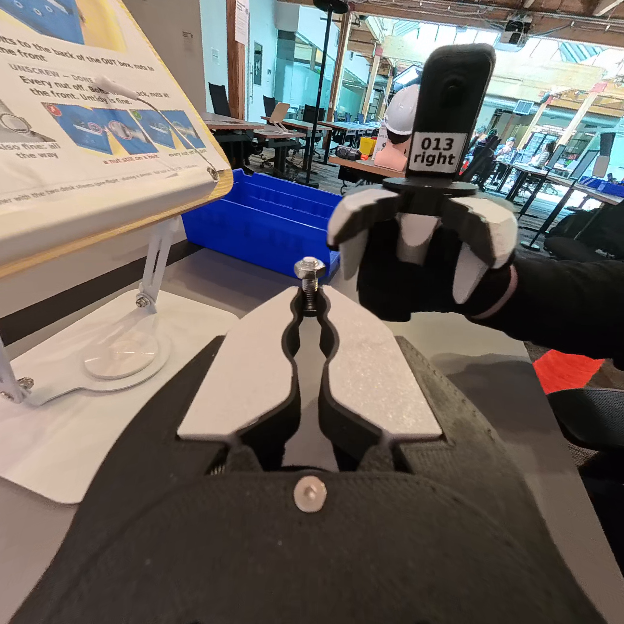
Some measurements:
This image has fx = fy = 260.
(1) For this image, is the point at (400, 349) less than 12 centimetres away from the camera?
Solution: Yes.
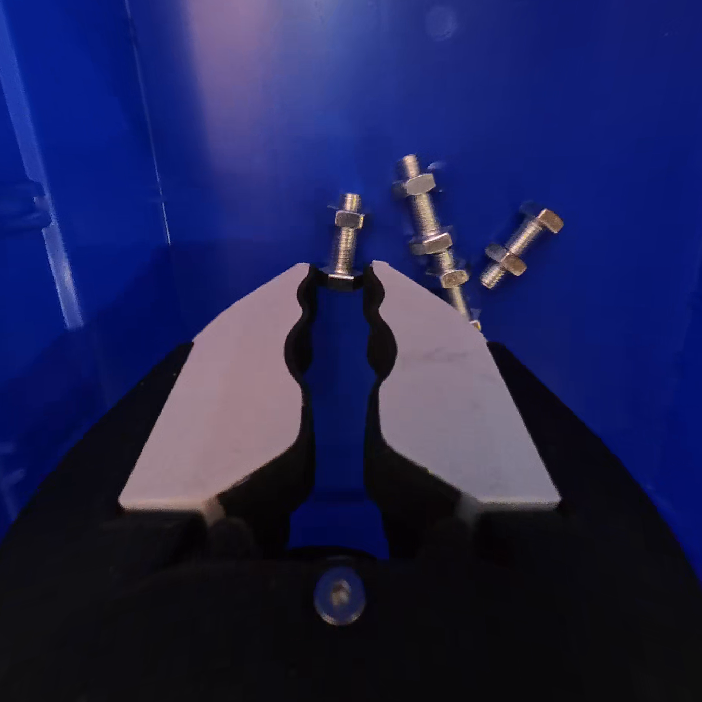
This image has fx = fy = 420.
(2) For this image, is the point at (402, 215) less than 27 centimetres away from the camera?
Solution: Yes.
